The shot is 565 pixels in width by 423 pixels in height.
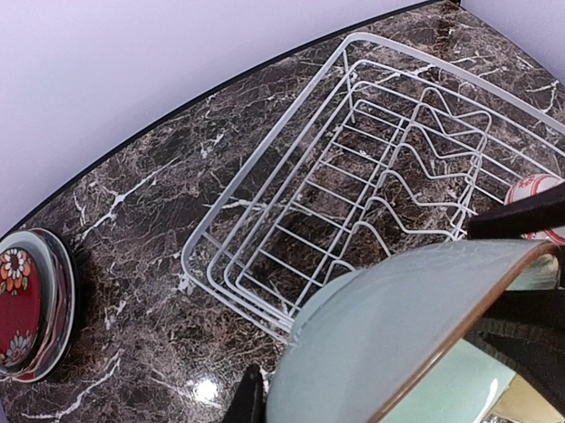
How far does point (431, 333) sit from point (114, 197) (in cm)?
43.3

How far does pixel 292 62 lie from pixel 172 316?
399mm

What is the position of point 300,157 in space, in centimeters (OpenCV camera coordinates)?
(2.2, -6.6, 37.5)

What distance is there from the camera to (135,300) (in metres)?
0.33

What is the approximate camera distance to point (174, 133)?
422 millimetres

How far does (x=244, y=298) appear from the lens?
1.032ft

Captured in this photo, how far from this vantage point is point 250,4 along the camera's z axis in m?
0.38

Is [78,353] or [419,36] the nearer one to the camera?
[78,353]

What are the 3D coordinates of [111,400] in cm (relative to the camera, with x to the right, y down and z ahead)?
(-19.7, 22.1, 27.7)

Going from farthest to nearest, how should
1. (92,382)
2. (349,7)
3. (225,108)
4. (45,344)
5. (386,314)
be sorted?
1. (349,7)
2. (225,108)
3. (92,382)
4. (45,344)
5. (386,314)

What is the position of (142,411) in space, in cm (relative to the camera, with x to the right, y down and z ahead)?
(-15.2, 22.2, 27.1)

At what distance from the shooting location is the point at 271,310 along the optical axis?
302 millimetres

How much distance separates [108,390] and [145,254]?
17.5cm

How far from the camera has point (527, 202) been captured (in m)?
0.08

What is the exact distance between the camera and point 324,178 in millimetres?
359

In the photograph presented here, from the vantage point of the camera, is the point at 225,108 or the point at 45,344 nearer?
the point at 45,344

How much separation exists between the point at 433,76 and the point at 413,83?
4.4 centimetres

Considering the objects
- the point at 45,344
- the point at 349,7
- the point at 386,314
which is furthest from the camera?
the point at 349,7

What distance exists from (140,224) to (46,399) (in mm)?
288

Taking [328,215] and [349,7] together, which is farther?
[349,7]

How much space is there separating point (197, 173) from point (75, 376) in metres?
0.31

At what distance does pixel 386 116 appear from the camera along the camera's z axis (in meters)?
0.39

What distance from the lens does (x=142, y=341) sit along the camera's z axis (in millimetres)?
305
